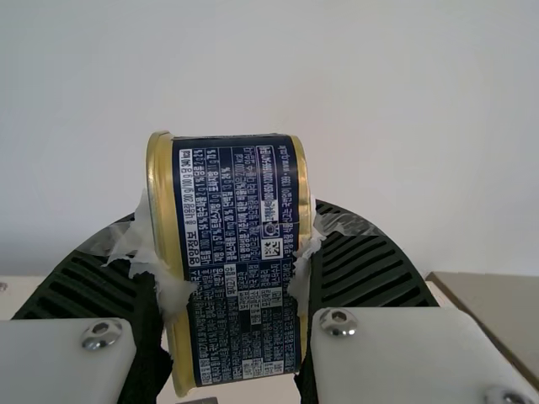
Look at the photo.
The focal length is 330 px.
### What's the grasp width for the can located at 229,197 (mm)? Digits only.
39

